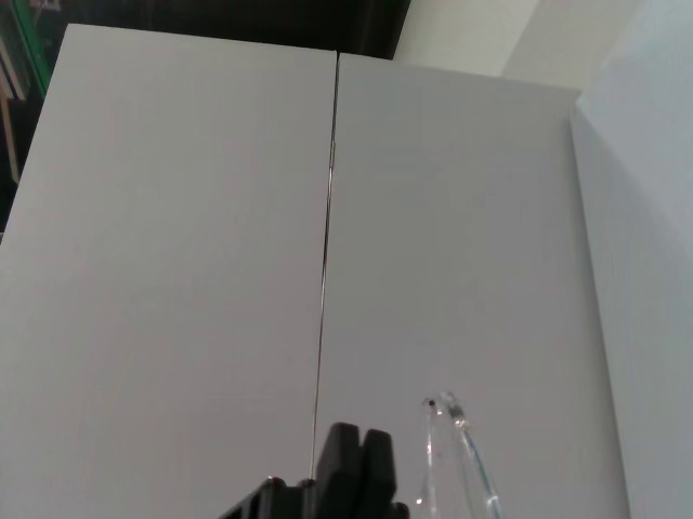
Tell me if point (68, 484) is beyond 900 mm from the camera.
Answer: No
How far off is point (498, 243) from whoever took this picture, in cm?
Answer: About 85.9 cm
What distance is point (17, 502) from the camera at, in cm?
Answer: About 66.1 cm
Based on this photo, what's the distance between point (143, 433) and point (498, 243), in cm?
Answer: About 48.7 cm
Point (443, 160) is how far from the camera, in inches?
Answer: About 35.4 in
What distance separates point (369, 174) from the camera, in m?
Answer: About 0.873 m
